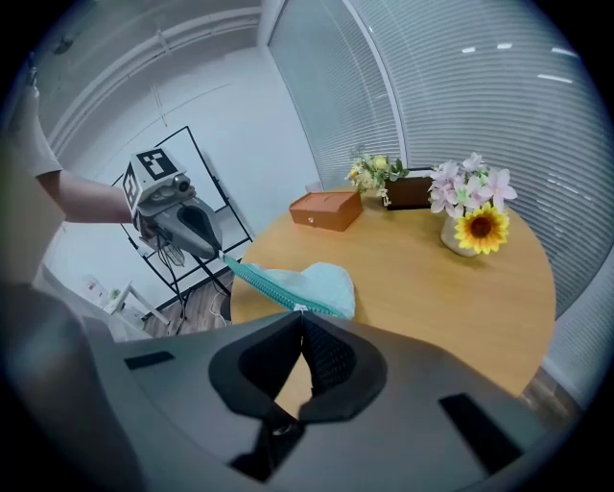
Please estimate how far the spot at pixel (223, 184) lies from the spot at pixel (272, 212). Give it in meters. 0.73 m
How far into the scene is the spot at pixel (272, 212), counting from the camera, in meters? 1.91 m
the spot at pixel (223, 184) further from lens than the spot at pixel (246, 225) nope
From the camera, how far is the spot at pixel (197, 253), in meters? 0.18 m
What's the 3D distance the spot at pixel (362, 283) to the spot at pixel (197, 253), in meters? 0.30 m
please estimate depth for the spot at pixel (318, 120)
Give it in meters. 1.16 m
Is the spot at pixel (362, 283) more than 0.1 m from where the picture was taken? yep
